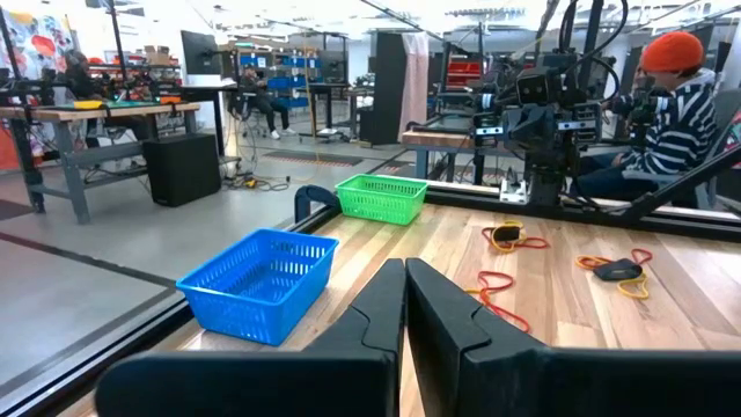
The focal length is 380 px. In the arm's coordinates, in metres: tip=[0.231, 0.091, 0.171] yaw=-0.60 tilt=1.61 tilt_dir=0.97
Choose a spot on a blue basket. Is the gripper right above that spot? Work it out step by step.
Blue basket: pixel (279, 284)
Spot straight below the gripper: below the picture
Error right in the picture ~ -0.127 m
Error up in the picture ~ 0.315 m
Picture right, in the arm's axes = (cos(yaw), sin(yaw)) = (cos(-0.60), sin(-0.60)) = (0.825, -0.565)
Picture up, in the arm's axes = (-sin(yaw), cos(yaw)) = (0.565, 0.825)
Move = error right * picture right + error up * picture up = -0.127 * (0.825, -0.565) + 0.315 * (0.565, 0.825) = (0.073, 0.332) m
Target = tip + move = (0.231, 0.091) + (0.073, 0.332) = (0.304, 0.423) m
Distance to move = sqrt(0.073**2 + 0.332**2) = 0.340 m
Lined up (within 0.02 m)? 0.340 >= 0.02, so no
